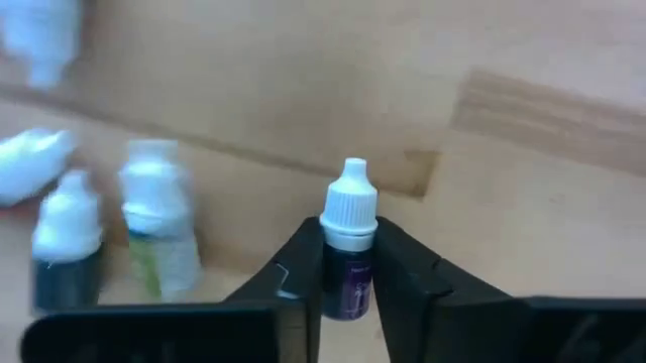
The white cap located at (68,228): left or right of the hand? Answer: left
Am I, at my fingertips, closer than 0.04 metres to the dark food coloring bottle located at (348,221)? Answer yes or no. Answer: yes
